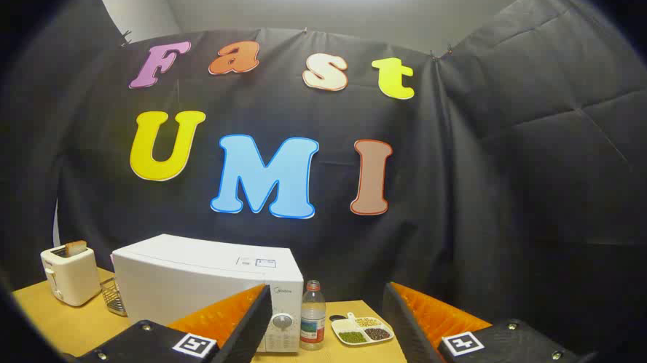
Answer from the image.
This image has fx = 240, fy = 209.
(1) Camera distance of the spot at pixel (x=458, y=303)?
A: 7 in
B: 45 in
C: 24 in
D: 13 in
Solution: C
(2) Camera distance of the spot at pixel (x=152, y=102)?
A: 90 in
B: 43 in
C: 30 in
D: 62 in
Solution: C
(3) Camera distance of the spot at pixel (x=530, y=196)?
A: 19 in
B: 41 in
Solution: A
(4) Camera distance of the spot at pixel (x=224, y=222)?
A: 18 in
B: 11 in
C: 29 in
Solution: C
(5) Camera distance of the spot at pixel (x=240, y=188)?
A: 48 in
B: 30 in
Solution: B
(6) Camera distance of the spot at pixel (x=477, y=282)?
A: 82 in
B: 12 in
C: 43 in
D: 23 in
Solution: D
(7) Say the depth of the spot at pixel (x=376, y=243).
A: 61 in
B: 31 in
Solution: B
